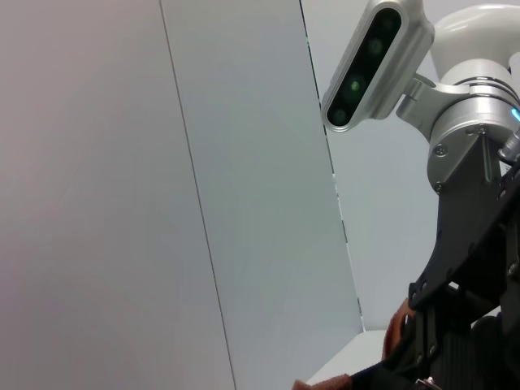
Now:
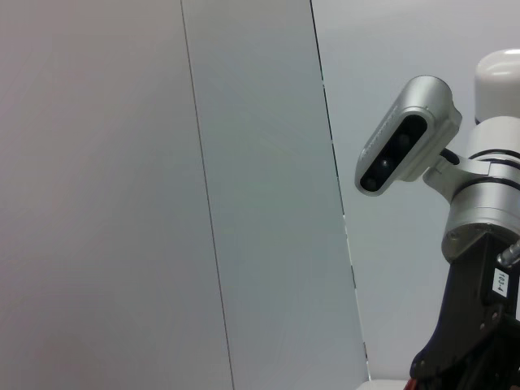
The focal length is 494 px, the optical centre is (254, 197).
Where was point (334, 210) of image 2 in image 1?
[322, 168]
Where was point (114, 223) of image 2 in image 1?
[94, 190]
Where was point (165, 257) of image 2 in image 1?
[150, 222]
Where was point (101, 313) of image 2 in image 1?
[87, 281]
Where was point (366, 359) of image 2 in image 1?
[360, 314]
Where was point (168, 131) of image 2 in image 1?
[145, 91]
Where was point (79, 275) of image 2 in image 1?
[60, 244]
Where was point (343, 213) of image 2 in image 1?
[332, 171]
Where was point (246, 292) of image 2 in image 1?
[236, 254]
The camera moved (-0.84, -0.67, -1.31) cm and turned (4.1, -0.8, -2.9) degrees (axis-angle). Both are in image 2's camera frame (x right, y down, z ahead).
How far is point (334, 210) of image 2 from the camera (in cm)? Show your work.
In image 1: (322, 168)
Lens distortion: small
With the camera's turn undone = (322, 168) rotated by (-4.1, 0.8, 2.9) degrees = (329, 207)
Shift in x = 329 - 334 = -5 px, too small to triangulate
Depth by eye ≈ 91.1 cm
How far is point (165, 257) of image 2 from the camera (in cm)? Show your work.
In image 1: (150, 222)
Lens distortion: small
With the camera's turn undone = (150, 222) rotated by (-4.1, 0.8, 2.9) degrees = (155, 252)
Shift in x = 155 - 165 = -10 px
Pixels from centre = 155 - 254 = -99 px
Depth = (focal length · move right - pixels from centre · move ahead) / shift = (494 · (-0.84) - (-99) · (-1.31)) / (-10) = (-414.96 - 129.69) / (-10) = -544.65 / (-10) = 54.5 cm
